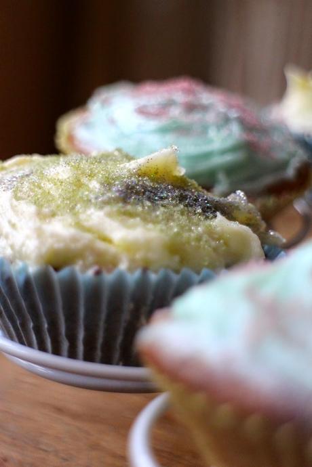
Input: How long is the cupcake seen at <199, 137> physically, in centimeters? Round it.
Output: 8
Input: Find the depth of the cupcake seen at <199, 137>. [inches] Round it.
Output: 11
